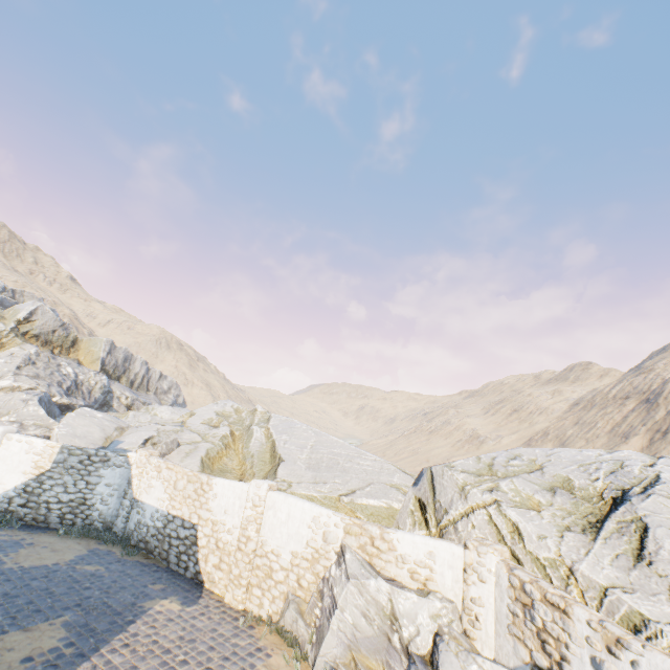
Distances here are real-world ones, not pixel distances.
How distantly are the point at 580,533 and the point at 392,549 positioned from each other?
168 inches

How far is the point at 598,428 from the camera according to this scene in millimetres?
44812

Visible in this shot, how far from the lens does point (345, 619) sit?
7414 mm

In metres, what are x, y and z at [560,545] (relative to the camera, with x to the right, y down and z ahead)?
(4.75, 4.44, 7.05)

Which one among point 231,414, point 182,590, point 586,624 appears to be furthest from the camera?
point 231,414

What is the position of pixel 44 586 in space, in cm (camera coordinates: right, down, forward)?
(-764, 662, 881)

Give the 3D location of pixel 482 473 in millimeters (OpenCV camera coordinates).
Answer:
(4562, 4302, 10391)

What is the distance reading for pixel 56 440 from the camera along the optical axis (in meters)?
15.5

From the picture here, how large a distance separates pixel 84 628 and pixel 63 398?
20.2 m

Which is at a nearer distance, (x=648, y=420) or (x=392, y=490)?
(x=392, y=490)

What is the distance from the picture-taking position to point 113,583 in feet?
31.2

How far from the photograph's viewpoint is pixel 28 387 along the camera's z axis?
824 inches

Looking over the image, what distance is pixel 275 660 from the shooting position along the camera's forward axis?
24.4ft

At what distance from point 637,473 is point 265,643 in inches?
465

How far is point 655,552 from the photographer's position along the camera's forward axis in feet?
22.0

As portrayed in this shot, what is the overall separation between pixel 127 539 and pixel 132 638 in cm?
593

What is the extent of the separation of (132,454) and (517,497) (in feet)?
46.3

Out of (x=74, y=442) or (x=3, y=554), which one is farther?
(x=74, y=442)

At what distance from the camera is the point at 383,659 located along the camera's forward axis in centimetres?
694

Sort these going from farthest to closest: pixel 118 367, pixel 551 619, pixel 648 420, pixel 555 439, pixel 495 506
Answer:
1. pixel 555 439
2. pixel 648 420
3. pixel 118 367
4. pixel 495 506
5. pixel 551 619

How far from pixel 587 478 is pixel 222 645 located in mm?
10799

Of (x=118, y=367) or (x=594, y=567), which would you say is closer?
(x=594, y=567)

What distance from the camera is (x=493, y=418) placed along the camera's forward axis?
7781 centimetres
